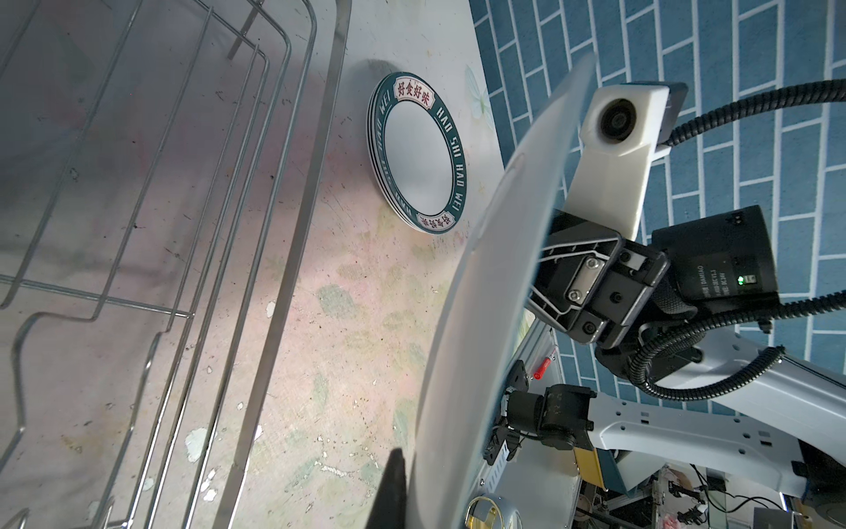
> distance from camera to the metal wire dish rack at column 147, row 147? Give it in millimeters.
about 198 mm
